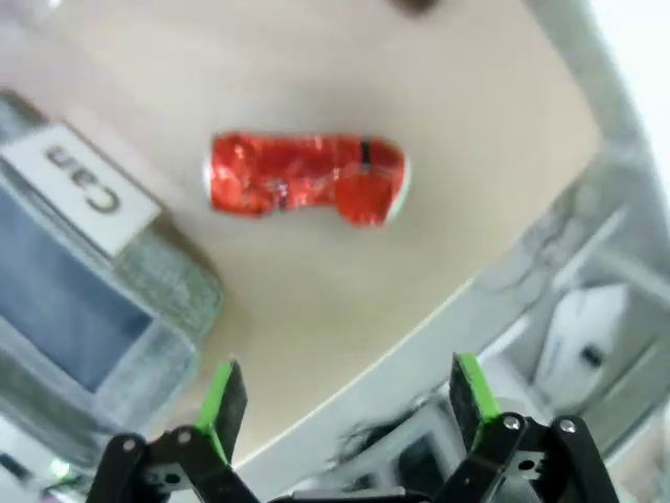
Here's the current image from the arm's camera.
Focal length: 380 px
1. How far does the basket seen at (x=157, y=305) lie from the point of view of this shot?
20.7 cm
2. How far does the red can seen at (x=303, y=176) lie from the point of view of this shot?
22.7 cm
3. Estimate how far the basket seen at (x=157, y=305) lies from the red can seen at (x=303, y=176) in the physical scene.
11.7 cm
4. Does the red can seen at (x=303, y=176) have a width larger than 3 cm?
yes
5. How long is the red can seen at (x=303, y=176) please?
12.1 cm
